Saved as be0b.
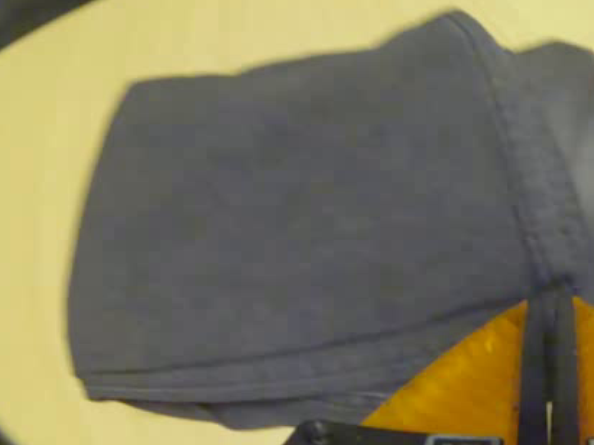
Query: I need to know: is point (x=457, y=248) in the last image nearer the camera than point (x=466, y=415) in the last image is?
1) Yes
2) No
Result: 2)
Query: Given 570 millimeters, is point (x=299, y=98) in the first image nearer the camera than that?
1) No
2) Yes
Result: 2)
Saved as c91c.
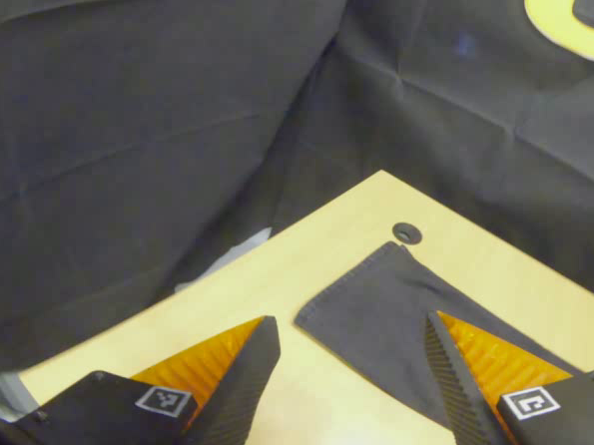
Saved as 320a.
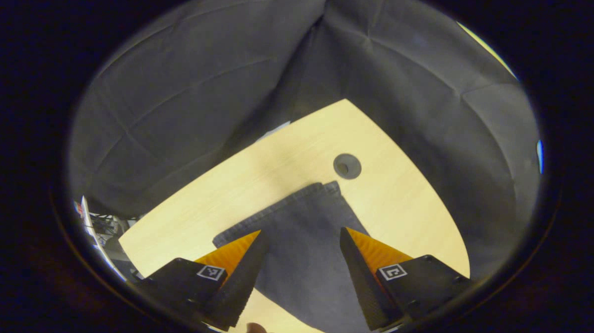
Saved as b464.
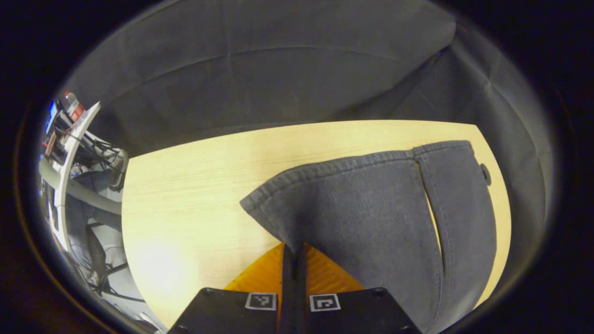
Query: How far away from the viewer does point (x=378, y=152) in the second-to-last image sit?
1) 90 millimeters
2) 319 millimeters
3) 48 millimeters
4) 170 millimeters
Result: 2)
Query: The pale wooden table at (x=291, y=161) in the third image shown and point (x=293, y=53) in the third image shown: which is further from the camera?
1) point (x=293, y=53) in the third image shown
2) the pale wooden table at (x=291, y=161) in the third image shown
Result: 1)
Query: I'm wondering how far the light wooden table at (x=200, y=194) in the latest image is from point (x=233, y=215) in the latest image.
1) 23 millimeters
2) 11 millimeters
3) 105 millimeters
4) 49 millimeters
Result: 4)
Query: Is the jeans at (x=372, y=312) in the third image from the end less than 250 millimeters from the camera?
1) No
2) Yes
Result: 1)
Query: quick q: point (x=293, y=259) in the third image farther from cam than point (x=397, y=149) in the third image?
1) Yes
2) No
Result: 2)
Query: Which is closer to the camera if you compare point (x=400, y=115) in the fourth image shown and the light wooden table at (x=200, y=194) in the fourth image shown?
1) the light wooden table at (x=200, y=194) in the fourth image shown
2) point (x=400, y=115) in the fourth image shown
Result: 1)
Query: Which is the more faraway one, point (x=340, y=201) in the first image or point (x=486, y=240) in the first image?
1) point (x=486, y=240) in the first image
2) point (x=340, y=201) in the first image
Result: 2)
